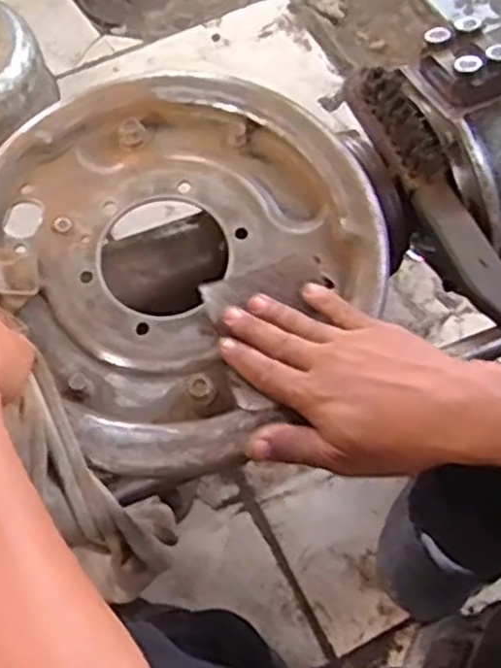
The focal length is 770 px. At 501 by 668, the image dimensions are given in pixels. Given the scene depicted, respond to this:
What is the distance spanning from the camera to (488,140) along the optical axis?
57.8 centimetres

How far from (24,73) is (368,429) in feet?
2.233

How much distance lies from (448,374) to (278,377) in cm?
10.5

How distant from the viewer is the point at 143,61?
1.054 meters

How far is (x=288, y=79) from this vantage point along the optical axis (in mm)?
1036

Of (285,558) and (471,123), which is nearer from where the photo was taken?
(471,123)

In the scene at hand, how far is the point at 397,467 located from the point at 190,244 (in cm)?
23.4

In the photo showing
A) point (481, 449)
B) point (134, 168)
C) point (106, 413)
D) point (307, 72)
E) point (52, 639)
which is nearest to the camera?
point (52, 639)

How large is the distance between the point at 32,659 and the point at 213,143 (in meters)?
0.390

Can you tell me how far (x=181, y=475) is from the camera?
48.5cm

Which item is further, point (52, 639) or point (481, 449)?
point (481, 449)

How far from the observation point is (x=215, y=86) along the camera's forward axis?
0.574 meters

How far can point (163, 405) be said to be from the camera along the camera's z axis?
0.508 meters

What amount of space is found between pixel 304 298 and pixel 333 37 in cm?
68.5

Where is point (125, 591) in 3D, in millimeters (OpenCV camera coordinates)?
(-108, 222, 671)

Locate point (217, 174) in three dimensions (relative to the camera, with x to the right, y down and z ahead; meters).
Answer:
(-0.025, -0.118, 0.561)

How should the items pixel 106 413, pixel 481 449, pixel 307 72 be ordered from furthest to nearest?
pixel 307 72 > pixel 106 413 > pixel 481 449

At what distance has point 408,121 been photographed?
1.918ft

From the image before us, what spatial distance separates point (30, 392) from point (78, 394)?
38 millimetres

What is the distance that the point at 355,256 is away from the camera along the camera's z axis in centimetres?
53.8

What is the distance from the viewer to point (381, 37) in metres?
1.102

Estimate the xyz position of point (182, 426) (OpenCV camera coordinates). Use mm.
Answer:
(-44, 59, 492)

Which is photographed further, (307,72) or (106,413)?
(307,72)
